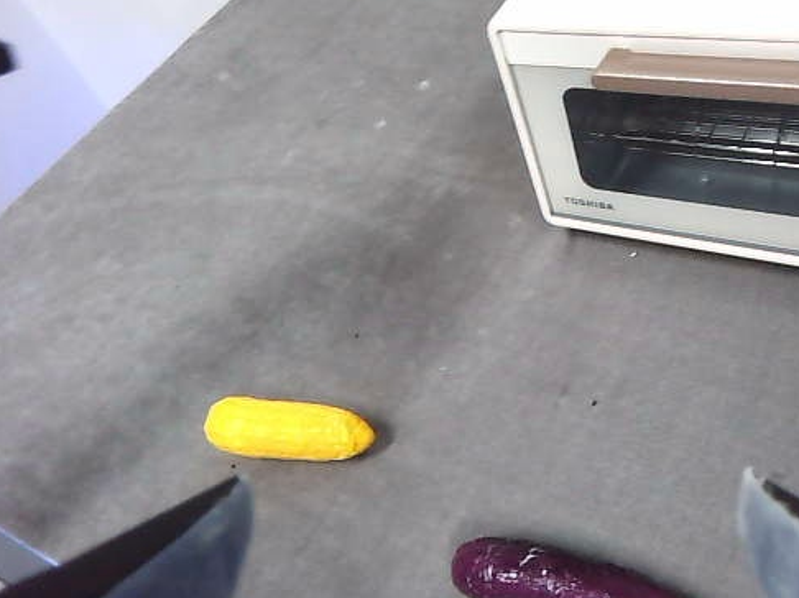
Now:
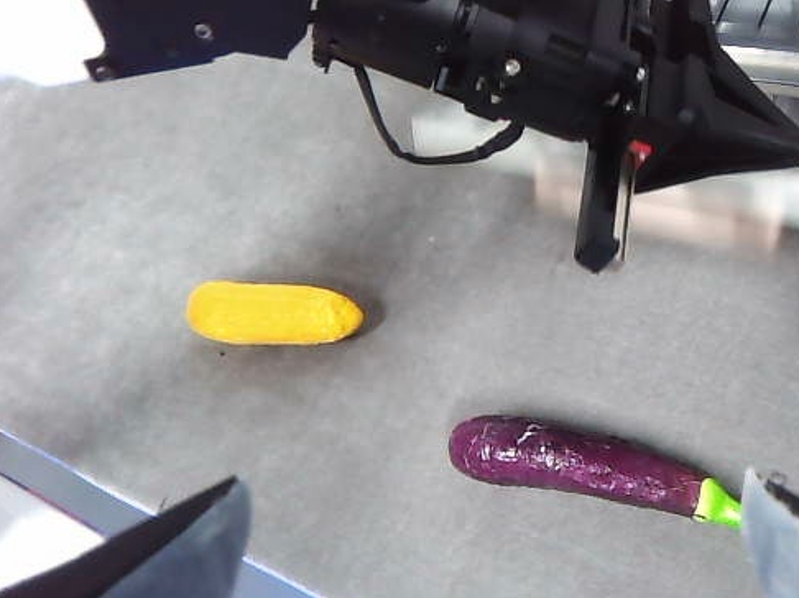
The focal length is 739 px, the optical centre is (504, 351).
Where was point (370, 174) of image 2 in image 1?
[389, 306]
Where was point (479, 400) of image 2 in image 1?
[481, 522]
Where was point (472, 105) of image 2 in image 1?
moved
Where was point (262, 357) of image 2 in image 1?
[272, 471]
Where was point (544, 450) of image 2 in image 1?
[546, 574]
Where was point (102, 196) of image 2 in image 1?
[132, 312]
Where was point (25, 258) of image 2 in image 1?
[49, 365]
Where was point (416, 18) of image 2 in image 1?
moved
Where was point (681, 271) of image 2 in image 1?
[676, 411]
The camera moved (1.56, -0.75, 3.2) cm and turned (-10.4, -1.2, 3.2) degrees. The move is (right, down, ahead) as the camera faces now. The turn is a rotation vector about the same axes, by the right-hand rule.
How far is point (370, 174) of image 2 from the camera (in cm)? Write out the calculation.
In image 1: (389, 306)
Lens distortion: small
With the camera's turn undone = (389, 306) rotated by (10.4, 1.2, -3.2) degrees = (396, 175)
Disparity in x = 396 - 370 = 26 px
Pixels from centre = 396 - 504 = -108 px
Depth = (focal length · move right - pixels from centre · move ahead) / disparity = (739 · 1.56 - (-108) · 3.2) / 26 = (1152.84 - (-345.6)) / 26 = 1498.44 / 26 = 57.6 cm
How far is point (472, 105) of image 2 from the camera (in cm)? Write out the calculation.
In image 1: it moved, so can't triangulate
Depth ≈ 27.2 cm
